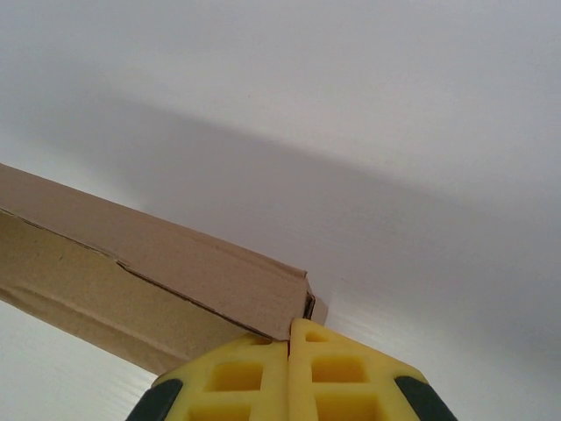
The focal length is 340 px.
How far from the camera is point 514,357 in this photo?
17.6 centimetres

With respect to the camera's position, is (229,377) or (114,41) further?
(114,41)

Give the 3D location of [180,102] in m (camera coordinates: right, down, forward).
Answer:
(-0.079, -0.084, 0.265)

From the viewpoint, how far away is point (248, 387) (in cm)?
7.3

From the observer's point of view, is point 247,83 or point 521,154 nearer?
point 521,154

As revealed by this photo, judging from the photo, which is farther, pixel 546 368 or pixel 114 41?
pixel 114 41

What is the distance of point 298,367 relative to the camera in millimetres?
67

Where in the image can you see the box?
(167, 263)

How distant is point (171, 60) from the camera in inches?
10.98

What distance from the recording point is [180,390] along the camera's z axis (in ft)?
0.198

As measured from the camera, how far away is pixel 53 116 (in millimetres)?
288

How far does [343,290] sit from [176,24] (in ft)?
0.842

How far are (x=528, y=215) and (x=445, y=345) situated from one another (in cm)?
8.8

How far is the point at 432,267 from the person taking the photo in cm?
19.6

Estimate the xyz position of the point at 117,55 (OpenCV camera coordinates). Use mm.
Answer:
(-143, -133, 293)

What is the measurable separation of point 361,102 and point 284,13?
103mm

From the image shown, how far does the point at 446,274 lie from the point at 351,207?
66 mm

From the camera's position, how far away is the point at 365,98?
234 mm
